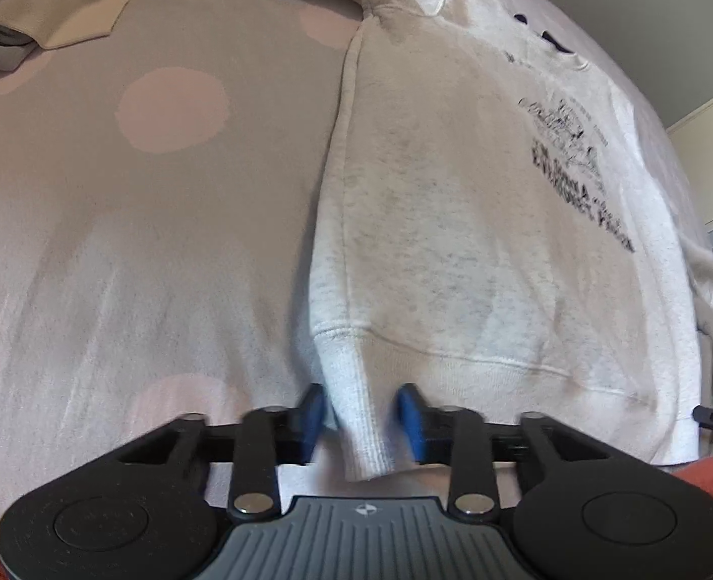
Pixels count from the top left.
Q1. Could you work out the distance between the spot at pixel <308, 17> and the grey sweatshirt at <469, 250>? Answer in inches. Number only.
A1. 9.1

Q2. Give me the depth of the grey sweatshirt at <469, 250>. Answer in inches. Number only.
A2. 7.4

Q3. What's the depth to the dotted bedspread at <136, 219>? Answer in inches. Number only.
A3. 5.8

